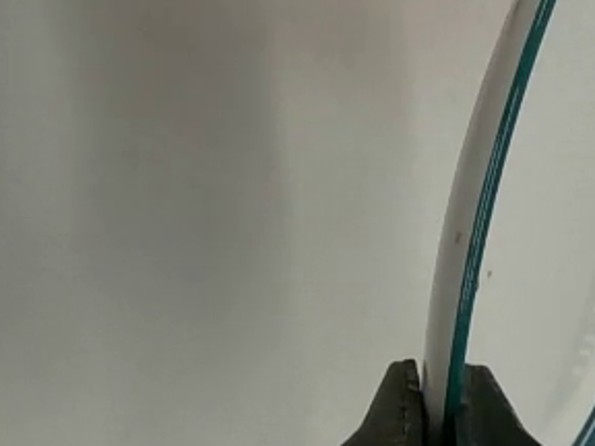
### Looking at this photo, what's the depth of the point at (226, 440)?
36.4 cm.

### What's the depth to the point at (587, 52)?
17.6 cm.

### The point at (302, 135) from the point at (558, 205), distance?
22.5 cm.

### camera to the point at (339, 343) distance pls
41.2 cm.

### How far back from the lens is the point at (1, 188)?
30.5 cm.

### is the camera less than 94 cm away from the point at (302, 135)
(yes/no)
Yes.

